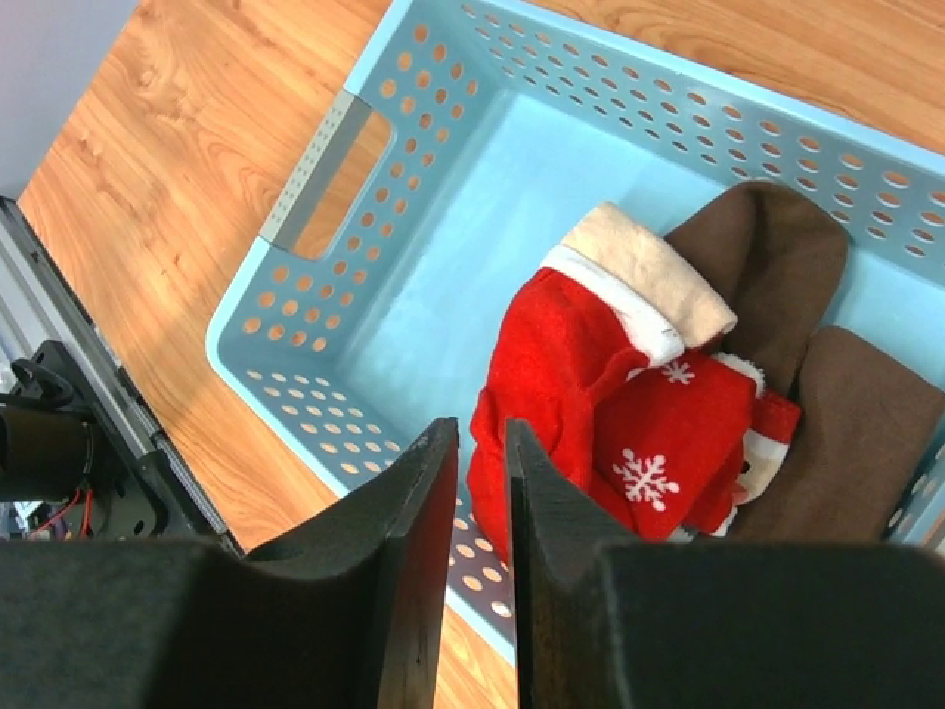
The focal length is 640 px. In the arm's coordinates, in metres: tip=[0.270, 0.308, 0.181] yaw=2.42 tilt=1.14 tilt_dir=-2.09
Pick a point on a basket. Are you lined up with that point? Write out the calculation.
Basket: at (328, 163)
Where the gripper would land, going straight down: (598, 459)
Offset right in the picture: about -0.120 m
Offset up in the picture: about 0.139 m
Picture right, in the arm's axes = (cos(yaw), sin(yaw)) = (cos(2.42), sin(2.42)) = (-0.751, 0.661)
Picture up, in the arm's axes = (-sin(yaw), cos(yaw)) = (-0.661, -0.751)
Move = offset right * picture right + offset up * picture up = -0.120 * (-0.751, 0.661) + 0.139 * (-0.661, -0.751) = (-0.002, -0.184) m
Target = tip + move = (0.270, 0.308) + (-0.002, -0.184) = (0.268, 0.124) m
Length of the move = sqrt((-0.002)^2 + (-0.184)^2) = 0.184 m
Lined up (within 0.02 m)? 0.184 >= 0.02, so no
